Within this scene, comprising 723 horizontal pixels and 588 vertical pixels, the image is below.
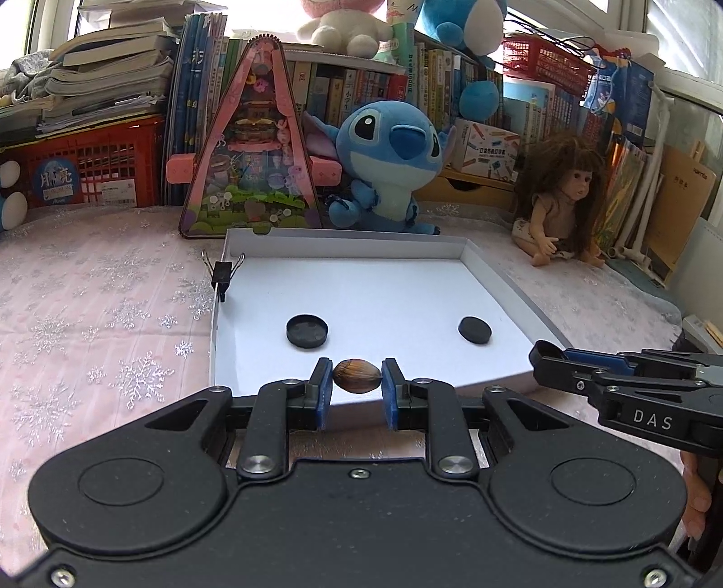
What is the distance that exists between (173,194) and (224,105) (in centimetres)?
19.2

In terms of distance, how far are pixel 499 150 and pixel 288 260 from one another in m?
0.44

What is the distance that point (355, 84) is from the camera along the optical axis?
0.47 m

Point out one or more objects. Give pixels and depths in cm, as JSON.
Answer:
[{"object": "black binder clip", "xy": [222, 272], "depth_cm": 26.6}, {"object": "white tray", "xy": [497, 276], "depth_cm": 37.9}, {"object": "brown nut", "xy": [357, 382], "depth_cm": 14.6}, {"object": "open cap", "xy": [307, 331], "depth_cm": 26.7}, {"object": "pink triangular toy house", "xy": [253, 154], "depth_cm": 36.9}, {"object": "blue plush", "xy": [389, 163], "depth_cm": 40.0}]

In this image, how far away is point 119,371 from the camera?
7.74 inches

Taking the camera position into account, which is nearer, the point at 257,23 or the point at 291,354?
the point at 291,354

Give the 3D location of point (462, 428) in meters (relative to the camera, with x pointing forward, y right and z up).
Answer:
(0.074, 0.025, -0.034)

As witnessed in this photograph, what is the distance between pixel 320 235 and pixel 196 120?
258mm

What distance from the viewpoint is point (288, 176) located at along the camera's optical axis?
15.37 inches

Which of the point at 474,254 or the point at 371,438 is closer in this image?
the point at 371,438

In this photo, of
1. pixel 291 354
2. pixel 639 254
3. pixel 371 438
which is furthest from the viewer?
pixel 639 254

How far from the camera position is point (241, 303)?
0.944ft

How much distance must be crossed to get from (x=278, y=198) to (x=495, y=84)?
478mm

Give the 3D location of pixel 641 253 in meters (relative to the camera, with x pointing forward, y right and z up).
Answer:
(0.637, 0.722, 0.081)

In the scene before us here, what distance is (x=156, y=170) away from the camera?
0.41 metres

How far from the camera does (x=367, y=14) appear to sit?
1.470 feet

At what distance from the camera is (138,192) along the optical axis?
40.5 cm

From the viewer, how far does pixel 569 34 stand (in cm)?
52.3
